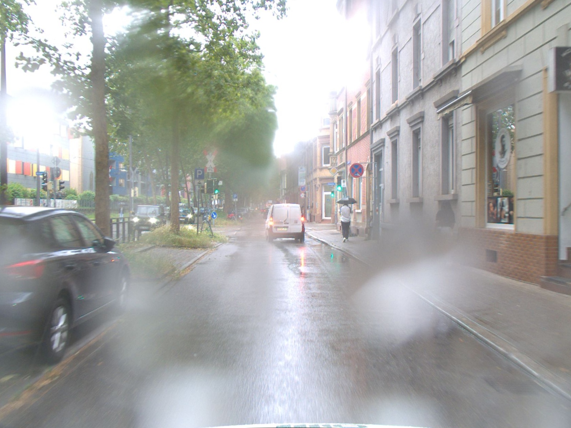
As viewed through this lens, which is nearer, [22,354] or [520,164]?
[22,354]

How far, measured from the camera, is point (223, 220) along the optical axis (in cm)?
5680

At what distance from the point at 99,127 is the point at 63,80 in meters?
1.98

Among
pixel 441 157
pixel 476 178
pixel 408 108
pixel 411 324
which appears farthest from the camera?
pixel 408 108

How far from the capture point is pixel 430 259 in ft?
45.1

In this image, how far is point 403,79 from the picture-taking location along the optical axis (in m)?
20.2

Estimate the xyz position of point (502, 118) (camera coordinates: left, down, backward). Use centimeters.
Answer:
(-490, -206, -1296)

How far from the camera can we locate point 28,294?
198 inches

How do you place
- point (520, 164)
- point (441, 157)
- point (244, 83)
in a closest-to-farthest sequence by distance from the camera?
point (520, 164), point (441, 157), point (244, 83)

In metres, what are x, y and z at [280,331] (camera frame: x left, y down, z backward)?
(0.06, 1.40, -7.24)

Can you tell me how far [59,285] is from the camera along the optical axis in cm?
514

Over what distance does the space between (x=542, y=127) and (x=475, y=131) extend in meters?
3.14

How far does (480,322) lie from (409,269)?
6288 mm

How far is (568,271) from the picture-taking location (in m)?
9.41

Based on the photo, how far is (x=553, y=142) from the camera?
9712mm

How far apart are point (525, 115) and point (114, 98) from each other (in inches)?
335

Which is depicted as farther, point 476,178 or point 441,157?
point 441,157

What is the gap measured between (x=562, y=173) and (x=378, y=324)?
14.4ft

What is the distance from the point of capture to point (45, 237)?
5.19 m

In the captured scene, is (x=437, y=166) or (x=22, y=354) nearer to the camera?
(x=22, y=354)

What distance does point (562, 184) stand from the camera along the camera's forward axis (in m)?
9.67

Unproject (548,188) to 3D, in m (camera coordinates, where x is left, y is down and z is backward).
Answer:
(-4.49, -0.41, -9.79)

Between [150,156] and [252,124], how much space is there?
17.2m
